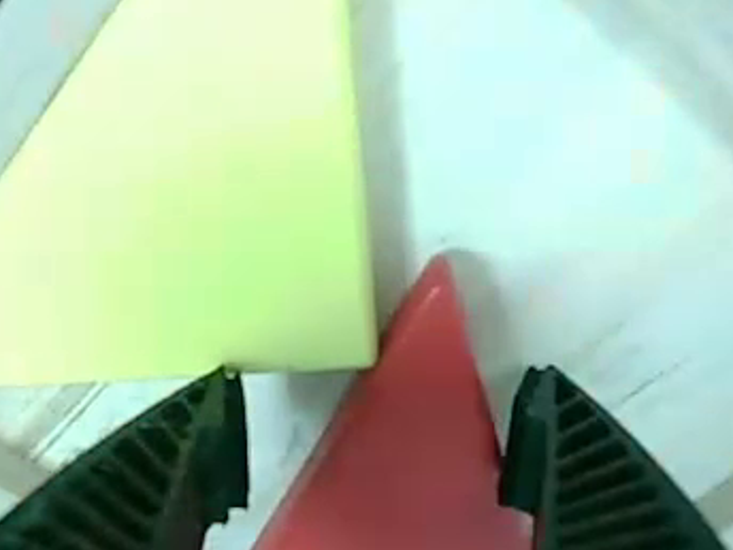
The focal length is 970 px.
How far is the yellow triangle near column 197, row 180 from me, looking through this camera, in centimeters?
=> 11.6 cm.
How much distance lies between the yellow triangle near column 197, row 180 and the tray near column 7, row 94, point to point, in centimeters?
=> 2.4 cm.
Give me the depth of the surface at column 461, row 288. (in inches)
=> 4.9 in.
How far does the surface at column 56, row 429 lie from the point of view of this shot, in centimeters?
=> 13.5 cm.
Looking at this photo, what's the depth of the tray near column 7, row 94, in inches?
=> 4.3 in.
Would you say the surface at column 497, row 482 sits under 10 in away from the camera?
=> Yes.
